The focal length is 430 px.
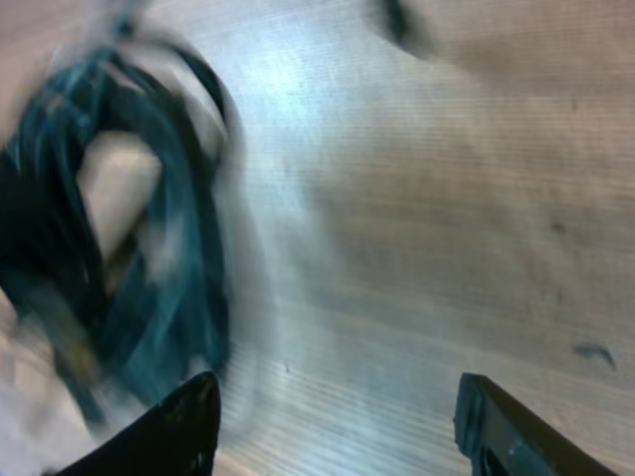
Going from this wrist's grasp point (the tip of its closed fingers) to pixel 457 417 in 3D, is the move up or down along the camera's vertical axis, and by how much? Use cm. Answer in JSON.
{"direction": "down", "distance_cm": 6.3}

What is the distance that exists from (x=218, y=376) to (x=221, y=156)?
0.168m

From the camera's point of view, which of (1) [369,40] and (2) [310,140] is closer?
(1) [369,40]

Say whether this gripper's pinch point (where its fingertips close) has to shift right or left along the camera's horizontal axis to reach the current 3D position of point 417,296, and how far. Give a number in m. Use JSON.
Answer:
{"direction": "right", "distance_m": 0.051}

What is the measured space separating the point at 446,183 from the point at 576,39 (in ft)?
0.290

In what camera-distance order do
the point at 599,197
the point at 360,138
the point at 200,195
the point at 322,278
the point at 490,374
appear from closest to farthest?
the point at 599,197
the point at 490,374
the point at 360,138
the point at 322,278
the point at 200,195

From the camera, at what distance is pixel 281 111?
0.283 m

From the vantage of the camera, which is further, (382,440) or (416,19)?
(382,440)

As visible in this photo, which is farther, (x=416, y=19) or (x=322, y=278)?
(x=322, y=278)

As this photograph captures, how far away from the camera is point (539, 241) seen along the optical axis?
0.673 ft

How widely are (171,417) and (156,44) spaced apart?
0.341 metres

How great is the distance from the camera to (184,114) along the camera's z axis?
32.7 centimetres

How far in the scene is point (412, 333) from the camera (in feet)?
0.811

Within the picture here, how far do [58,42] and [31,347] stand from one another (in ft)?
1.084

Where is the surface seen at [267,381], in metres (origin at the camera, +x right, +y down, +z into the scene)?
(-0.035, 0.103, 0.312)

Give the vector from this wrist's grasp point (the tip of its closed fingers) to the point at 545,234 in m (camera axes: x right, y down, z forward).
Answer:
(0.106, -0.036, 0.109)

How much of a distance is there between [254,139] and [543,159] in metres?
0.182

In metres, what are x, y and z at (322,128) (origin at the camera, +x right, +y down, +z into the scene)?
(0.003, -0.068, 0.267)

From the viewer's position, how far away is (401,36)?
234mm

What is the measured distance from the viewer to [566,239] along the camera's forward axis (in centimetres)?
19.8

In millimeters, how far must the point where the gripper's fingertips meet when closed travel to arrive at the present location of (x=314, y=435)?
223

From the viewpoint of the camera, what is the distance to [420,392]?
24.7cm

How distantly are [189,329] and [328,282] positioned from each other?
12.2 centimetres

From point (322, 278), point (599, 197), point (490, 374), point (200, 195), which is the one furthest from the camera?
point (200, 195)

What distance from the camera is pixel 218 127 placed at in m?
0.315

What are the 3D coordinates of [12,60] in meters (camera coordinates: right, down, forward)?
(-0.318, -0.186, 0.465)

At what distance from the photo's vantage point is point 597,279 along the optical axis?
19.3 cm
